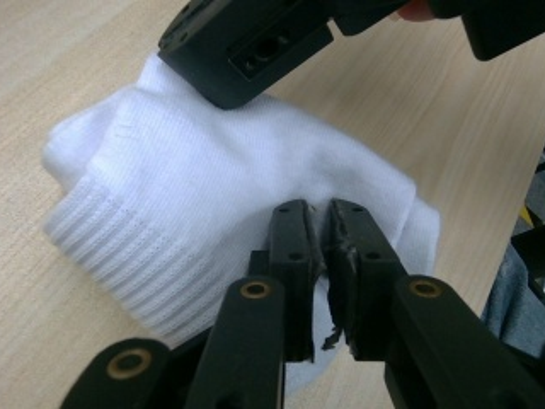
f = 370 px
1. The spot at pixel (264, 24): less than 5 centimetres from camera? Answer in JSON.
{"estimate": false}
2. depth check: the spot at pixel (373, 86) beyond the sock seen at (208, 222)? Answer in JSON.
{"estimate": true}
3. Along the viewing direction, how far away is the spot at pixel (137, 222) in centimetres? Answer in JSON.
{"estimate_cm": 8.6}
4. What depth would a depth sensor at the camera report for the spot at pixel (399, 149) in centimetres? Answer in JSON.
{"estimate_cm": 16.7}
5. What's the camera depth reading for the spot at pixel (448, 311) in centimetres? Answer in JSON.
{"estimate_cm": 6.0}
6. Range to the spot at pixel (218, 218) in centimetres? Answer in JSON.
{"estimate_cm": 9.5}
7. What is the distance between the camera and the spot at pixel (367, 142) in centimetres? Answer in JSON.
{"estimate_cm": 16.1}
